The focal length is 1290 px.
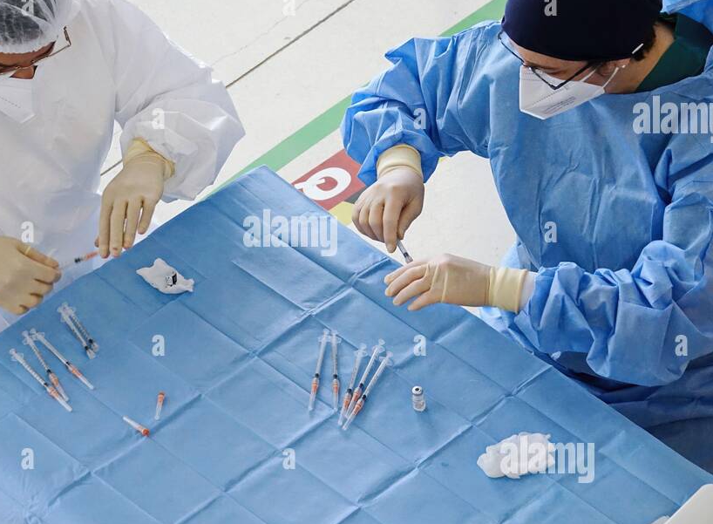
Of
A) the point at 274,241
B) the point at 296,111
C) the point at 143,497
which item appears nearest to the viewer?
the point at 143,497

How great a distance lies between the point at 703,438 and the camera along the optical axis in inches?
90.7

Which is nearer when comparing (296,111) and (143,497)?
(143,497)

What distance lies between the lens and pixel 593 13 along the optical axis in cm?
205

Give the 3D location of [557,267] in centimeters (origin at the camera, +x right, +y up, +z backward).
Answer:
(34, -1, -218)

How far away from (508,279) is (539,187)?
259mm

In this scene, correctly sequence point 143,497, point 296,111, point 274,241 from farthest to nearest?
point 296,111 → point 274,241 → point 143,497

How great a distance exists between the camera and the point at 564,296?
2090mm

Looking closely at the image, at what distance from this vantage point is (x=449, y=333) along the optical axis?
216 cm

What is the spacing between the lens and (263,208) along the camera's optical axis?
234 centimetres

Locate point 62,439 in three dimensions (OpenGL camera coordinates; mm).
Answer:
(-457, -276, -1985)

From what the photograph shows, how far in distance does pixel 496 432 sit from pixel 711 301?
0.41 m

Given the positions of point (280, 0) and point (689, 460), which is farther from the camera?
point (280, 0)

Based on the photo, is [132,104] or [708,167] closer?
[708,167]

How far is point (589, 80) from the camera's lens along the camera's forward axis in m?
2.15

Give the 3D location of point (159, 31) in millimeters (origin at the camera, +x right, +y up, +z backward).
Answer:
(-386, 452, -2525)

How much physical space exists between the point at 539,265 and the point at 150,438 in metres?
0.83

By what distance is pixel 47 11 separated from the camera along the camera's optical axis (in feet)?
6.93

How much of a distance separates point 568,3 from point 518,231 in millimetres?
488

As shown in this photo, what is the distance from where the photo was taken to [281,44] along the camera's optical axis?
3910 mm

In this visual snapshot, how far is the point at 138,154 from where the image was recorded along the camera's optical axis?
95.7 inches

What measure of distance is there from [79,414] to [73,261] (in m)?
0.54

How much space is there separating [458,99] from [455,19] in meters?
1.54
